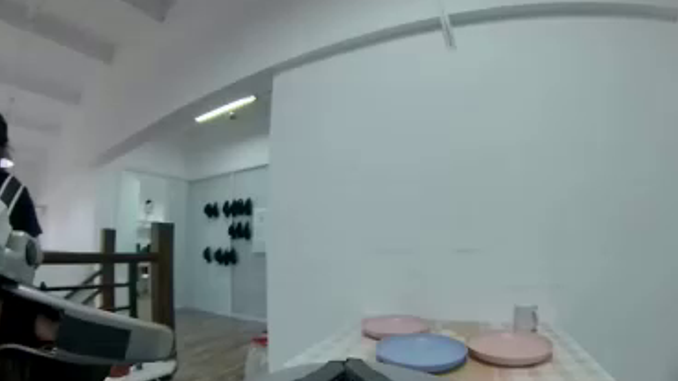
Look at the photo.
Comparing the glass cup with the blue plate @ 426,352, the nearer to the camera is the blue plate.
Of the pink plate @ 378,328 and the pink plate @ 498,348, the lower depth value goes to the pink plate @ 498,348.
